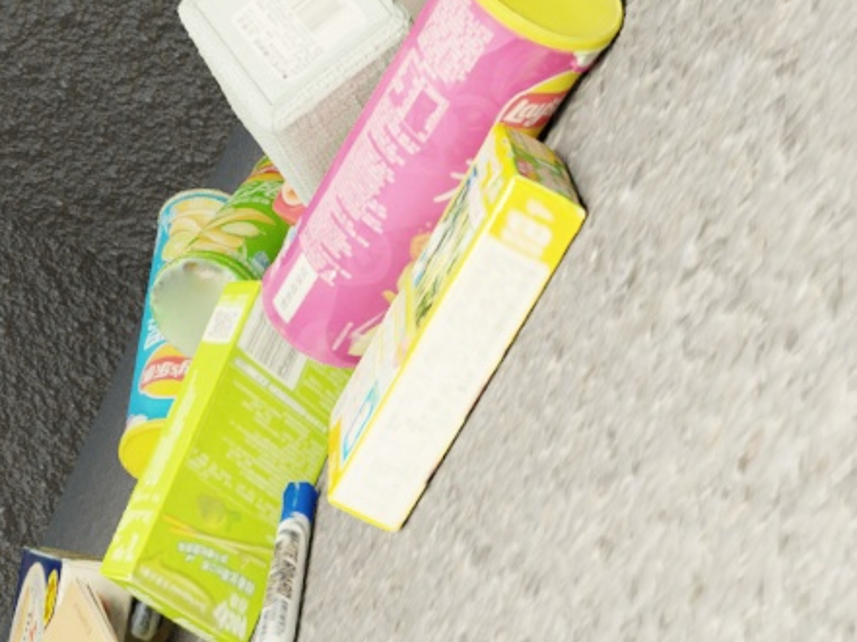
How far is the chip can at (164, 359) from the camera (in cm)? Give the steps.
Edge pixels: (197, 188), (129, 474)
True size across the view ~ 19.7 cm
Size in pixels = sqrt((197 - 129)**2 + (474 - 188)**2) = 294 px
Focal length ~ 1780 px
Distance = focal length * true size / size in pixels = 1780 * 19.7 / 294 = 119.3 cm
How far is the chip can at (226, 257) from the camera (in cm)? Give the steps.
Edge pixels: (289, 185), (159, 332)
True size across the view ~ 12.6 cm
Size in pixels = sqrt((289 - 159)**2 + (332 - 185)**2) = 196 px
Distance = focal length * true size / size in pixels = 1780 * 12.6 / 196 = 114.4 cm
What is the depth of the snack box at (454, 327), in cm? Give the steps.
Edge pixels: (554, 150), (339, 509)
True size across the view ~ 15.6 cm
Size in pixels = sqrt((554 - 339)**2 + (509 - 150)**2) = 418 px
Distance = focal length * true size / size in pixels = 1780 * 15.6 / 418 = 66.4 cm
